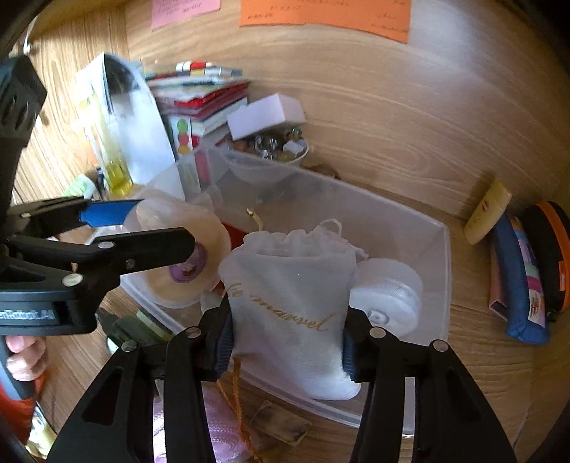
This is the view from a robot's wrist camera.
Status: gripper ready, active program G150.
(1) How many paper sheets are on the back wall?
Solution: Two paper sheets are visible on the back wall.
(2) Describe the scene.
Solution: Black gripper jaws hold a white bag over an open bin with round items inside. Another black gripper reaches in from the left, with a hand partly visible near it. Books and small items sit behind the bin, and a blue case lies to the right.
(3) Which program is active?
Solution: The active program is G150.
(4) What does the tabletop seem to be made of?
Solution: It seems to be made of wood.
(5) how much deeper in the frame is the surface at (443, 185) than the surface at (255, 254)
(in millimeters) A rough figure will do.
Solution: 132 millimetres
